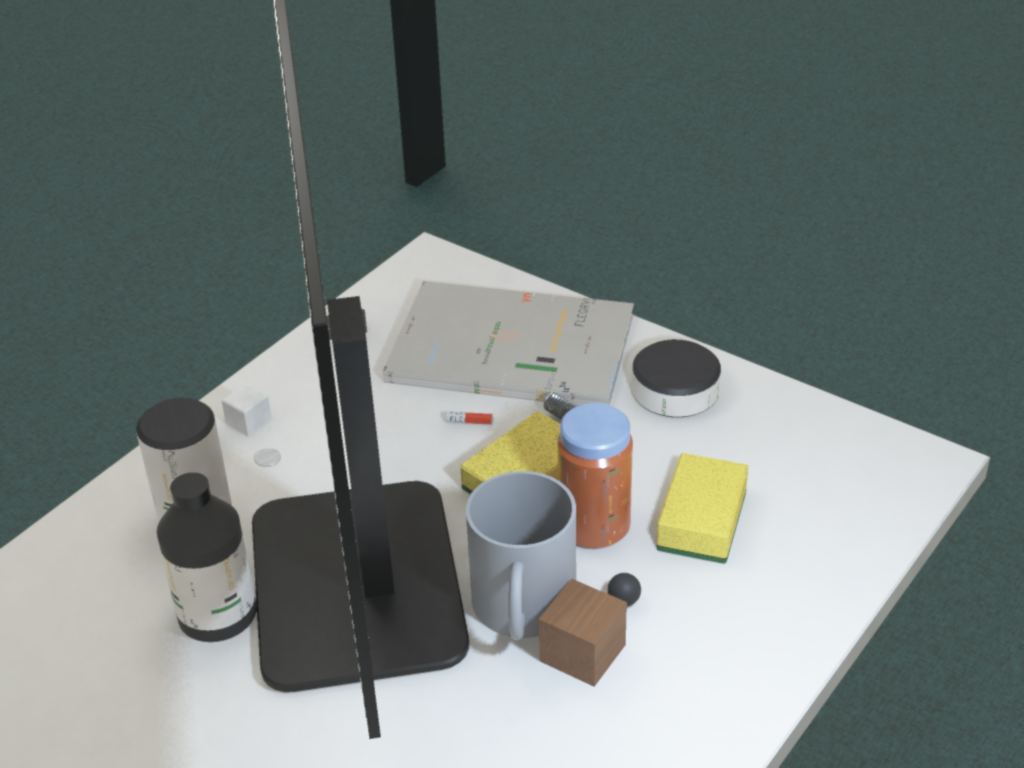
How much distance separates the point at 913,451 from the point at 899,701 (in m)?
0.897

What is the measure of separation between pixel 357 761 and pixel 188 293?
1983mm

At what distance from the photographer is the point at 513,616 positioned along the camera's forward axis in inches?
47.59

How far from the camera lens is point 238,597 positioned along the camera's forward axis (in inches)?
49.93

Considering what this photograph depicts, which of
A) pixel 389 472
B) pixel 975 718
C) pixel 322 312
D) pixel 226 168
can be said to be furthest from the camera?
pixel 226 168

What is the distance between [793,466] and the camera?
1428mm

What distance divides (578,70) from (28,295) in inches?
55.20

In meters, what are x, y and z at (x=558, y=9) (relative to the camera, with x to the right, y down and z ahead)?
(0.118, -0.950, 3.951)

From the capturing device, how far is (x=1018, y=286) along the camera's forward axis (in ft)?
9.794

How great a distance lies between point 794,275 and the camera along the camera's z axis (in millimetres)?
3034

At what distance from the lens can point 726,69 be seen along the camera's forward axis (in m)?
3.683

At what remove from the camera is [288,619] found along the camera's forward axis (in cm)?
128.7

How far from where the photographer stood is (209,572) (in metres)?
1.233

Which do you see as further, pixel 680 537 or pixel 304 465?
pixel 304 465

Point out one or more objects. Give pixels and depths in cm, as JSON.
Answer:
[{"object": "bottle", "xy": [205, 562], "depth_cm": 122.6}, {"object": "can", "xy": [676, 378], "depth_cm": 147.6}]

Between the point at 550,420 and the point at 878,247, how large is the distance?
1.822 metres

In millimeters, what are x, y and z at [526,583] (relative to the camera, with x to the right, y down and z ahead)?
(12, 158, 1237)

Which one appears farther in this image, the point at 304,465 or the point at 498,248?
the point at 498,248
